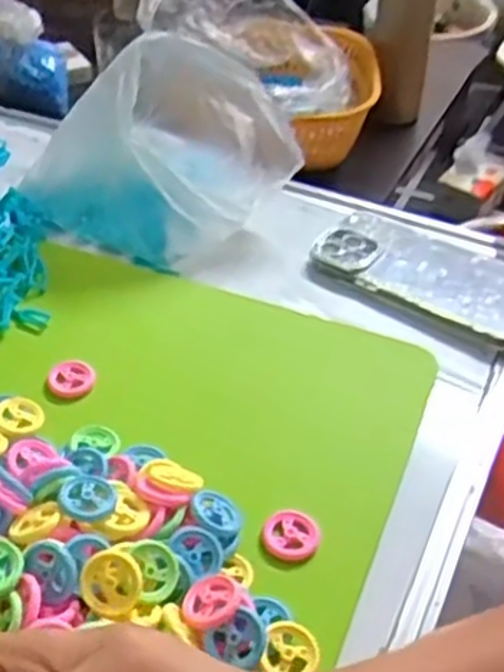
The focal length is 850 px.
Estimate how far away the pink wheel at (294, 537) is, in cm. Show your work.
Opposite edges: (260, 536), (321, 536)
Real size ≈ 3.3 cm
Size in pixels = 321 − 260 = 61 px
Depth = focal length × real size / size in pixels = 850 × 3.3 / 61 = 46.0 cm
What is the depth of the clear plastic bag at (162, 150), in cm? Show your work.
Opposite edges: (75, 239), (248, 68)
Real size ≈ 18.7 cm
Size in pixels = √((248 − 75)² + (239 − 68)²) = 243 px
Depth = focal length × real size / size in pixels = 850 × 18.7 / 243 = 65.4 cm
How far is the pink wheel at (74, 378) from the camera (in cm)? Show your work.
Opposite edges: (46, 380), (96, 379)
Real size ≈ 3.2 cm
Size in pixels = √((96 − 46)² + (380 − 379)²) = 50 px
Depth = focal length × real size / size in pixels = 850 × 3.2 / 50 = 54.4 cm
